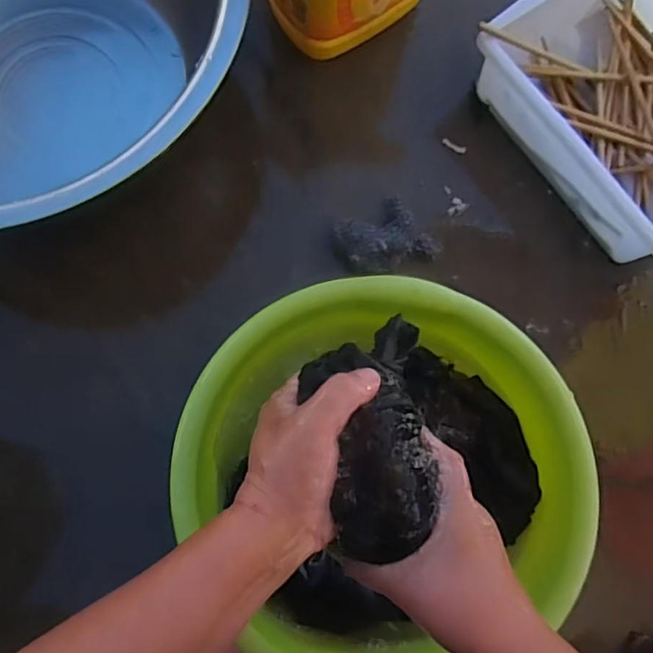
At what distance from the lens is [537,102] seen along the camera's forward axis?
2.147 ft

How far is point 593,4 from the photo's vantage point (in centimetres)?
75.1

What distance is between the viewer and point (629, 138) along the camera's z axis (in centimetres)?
71.0

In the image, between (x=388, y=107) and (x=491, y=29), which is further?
(x=388, y=107)

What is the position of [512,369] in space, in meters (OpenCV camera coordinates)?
(0.160, 0.041, 0.517)

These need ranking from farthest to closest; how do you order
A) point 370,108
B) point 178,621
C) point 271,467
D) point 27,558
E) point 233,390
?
1. point 370,108
2. point 27,558
3. point 233,390
4. point 271,467
5. point 178,621

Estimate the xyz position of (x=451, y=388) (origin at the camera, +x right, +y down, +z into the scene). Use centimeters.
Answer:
(11.7, 6.4, 55.8)

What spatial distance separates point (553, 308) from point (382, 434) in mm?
430

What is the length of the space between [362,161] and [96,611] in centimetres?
58.7

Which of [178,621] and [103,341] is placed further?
[103,341]

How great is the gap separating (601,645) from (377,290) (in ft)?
1.499

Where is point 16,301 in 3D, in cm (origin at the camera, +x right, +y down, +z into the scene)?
(-37.5, -2.9, 63.3)

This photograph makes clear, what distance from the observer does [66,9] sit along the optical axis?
723mm

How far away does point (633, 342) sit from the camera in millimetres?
691

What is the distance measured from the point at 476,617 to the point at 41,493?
51.4 cm

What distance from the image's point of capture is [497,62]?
66.7 cm

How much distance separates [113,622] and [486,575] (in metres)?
0.210

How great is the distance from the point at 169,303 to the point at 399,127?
364 mm

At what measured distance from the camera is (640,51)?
74.4 centimetres

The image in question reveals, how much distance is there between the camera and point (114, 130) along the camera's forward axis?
2.318 feet

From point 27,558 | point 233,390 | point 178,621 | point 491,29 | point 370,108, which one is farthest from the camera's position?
point 370,108

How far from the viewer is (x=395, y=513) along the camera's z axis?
0.326 m

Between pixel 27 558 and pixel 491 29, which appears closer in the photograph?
pixel 27 558
